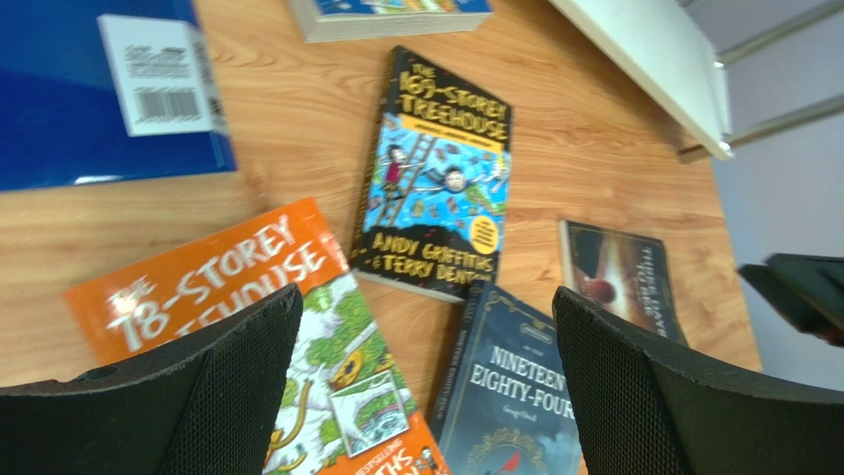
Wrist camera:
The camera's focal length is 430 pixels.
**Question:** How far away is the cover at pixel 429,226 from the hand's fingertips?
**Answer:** approximately 18.6 cm

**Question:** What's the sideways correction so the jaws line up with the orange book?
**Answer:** left: 4.4 cm

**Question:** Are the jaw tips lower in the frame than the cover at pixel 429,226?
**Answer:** yes

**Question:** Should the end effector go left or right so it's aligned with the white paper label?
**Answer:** left

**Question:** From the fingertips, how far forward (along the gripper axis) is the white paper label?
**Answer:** approximately 15.8 cm

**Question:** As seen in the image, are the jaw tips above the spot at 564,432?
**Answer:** yes

